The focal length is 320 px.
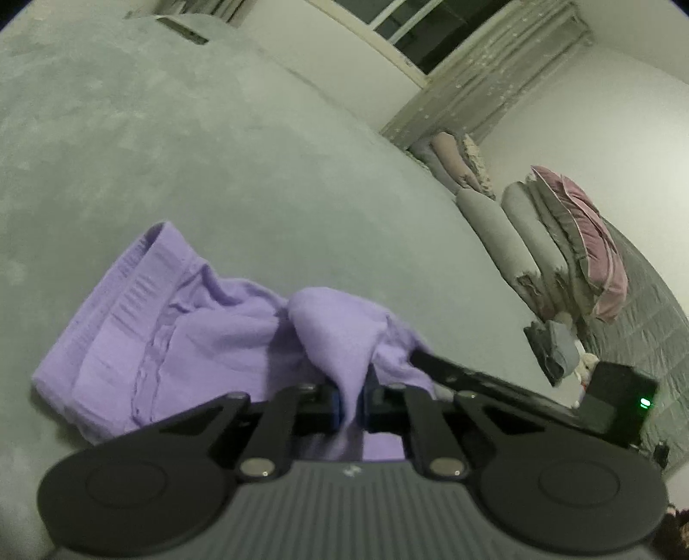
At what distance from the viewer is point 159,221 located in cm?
17.2

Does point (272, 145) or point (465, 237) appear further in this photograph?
point (465, 237)

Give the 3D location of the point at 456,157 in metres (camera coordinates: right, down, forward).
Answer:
(0.743, -0.996, 2.044)

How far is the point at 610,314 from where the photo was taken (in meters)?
1.03

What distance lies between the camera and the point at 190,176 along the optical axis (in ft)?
0.72

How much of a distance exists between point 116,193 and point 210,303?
0.345 feet

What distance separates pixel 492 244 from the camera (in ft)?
3.87

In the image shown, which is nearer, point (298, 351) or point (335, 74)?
point (298, 351)

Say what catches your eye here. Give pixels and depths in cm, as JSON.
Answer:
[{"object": "grey bed", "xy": [215, 151], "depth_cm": 26.9}, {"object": "purple garment", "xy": [181, 328], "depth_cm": 13.1}]

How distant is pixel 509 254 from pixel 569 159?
1.46 metres

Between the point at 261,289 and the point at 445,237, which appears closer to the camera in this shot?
the point at 261,289

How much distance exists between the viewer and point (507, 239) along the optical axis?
114.5 cm

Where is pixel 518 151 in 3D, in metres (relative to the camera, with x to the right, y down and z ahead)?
(1.352, -1.184, 2.160)

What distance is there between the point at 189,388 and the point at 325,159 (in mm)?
446

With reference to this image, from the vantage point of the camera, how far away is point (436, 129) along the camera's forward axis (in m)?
2.31

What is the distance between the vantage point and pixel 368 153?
0.78 m

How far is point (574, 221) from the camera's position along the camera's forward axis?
1.03 m

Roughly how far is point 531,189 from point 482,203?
0.29m
